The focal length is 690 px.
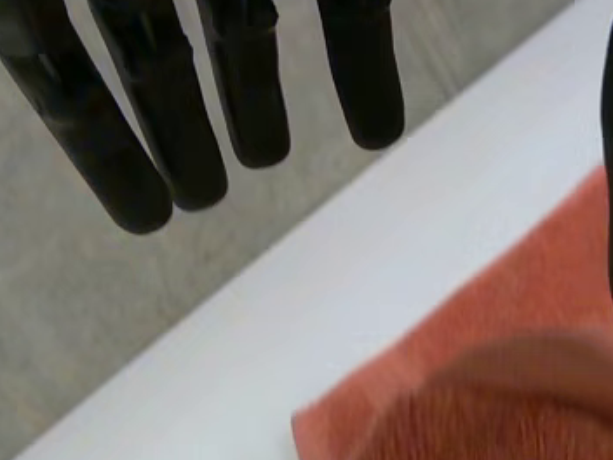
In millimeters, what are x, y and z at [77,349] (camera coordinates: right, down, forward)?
(-192, 101, 579)

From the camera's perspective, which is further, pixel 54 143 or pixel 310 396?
pixel 54 143

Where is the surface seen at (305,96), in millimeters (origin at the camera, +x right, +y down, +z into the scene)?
(0, -113, 608)

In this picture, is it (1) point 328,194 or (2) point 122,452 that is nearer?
(2) point 122,452

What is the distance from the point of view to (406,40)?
63.3 cm

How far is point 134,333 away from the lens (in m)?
0.591

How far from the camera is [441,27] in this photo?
0.641m

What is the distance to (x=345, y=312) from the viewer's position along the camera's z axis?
426 millimetres

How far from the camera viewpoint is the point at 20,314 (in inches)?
22.08

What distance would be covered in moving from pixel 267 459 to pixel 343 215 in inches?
10.70

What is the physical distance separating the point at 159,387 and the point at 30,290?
0.144 m

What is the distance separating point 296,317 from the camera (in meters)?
0.461

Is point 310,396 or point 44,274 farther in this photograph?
point 44,274

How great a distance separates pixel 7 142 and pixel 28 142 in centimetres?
1.4

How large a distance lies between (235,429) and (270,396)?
0.027m

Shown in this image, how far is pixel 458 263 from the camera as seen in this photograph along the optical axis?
1.306 feet

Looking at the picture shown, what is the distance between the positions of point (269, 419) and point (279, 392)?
0.022 metres

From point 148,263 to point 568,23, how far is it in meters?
0.436

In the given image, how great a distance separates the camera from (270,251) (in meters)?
0.604

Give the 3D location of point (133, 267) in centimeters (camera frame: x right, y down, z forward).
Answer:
(-14.4, 3.3, 58.2)

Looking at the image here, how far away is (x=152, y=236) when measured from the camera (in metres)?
0.583
